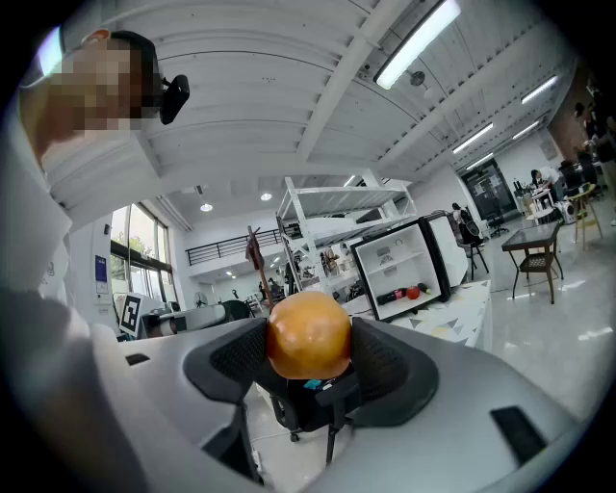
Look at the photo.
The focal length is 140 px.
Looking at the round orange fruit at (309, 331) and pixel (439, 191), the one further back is pixel (439, 191).
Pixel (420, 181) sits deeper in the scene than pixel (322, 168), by 190 centimeters.
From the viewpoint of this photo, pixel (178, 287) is 439 centimeters away.
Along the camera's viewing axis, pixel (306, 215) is 178 centimeters out.
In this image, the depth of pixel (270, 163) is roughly 179 centimeters.
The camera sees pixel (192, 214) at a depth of 514 centimeters.
